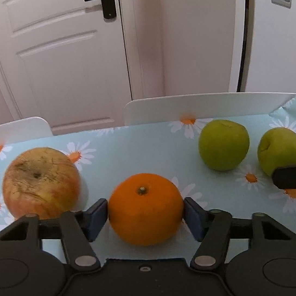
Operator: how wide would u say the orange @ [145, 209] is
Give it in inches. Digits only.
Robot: 2.0
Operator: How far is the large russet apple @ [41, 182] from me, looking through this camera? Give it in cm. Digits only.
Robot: 13.7
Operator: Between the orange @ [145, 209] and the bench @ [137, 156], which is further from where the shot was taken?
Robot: bench
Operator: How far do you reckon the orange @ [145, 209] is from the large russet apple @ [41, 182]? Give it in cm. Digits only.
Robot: 8.0
